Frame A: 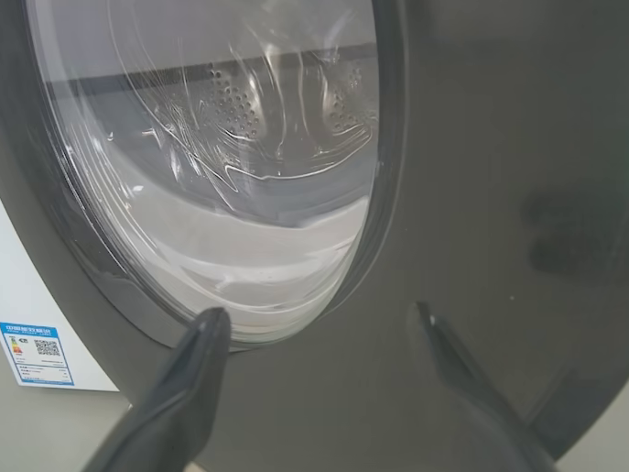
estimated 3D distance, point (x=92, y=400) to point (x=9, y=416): 9.5 cm.
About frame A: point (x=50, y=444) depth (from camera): 54.5 cm.
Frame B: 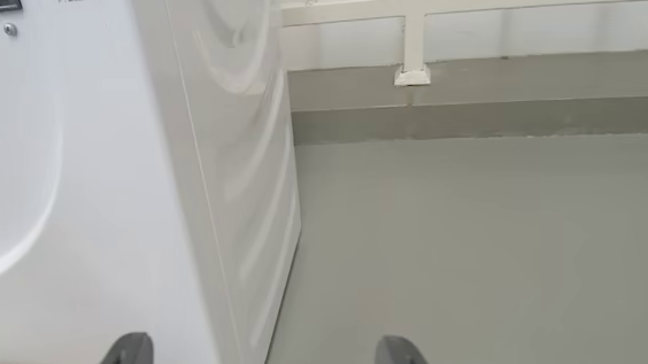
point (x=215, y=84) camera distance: 48.8 cm.
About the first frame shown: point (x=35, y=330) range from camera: 52.3 cm.
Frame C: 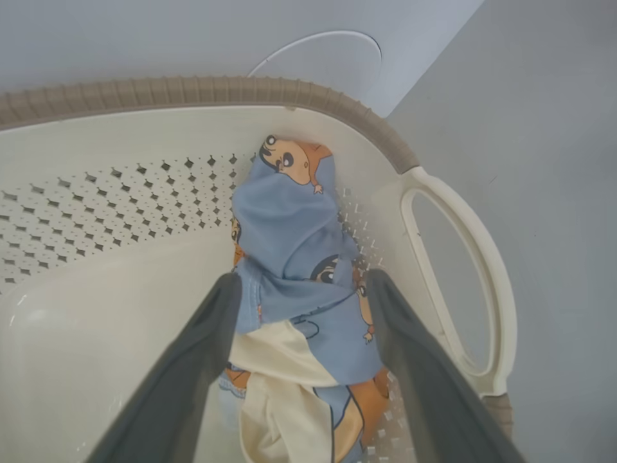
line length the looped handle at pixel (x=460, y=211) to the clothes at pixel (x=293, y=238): 8.0 cm.
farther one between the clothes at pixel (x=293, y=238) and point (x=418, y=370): The clothes at pixel (x=293, y=238).
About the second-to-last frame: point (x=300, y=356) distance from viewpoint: 68.2 cm.
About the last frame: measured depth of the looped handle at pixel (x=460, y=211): 14.0 cm.
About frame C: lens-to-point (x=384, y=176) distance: 16.4 cm.
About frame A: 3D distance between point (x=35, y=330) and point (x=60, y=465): 16.0 cm.
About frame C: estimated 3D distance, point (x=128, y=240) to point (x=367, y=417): 19.3 cm.
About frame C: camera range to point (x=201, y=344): 7.9 cm.
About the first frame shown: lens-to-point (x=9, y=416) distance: 56.8 cm.
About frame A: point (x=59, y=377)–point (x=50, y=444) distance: 7.8 cm.
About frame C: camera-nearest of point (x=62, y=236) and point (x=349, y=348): Point (x=349, y=348).
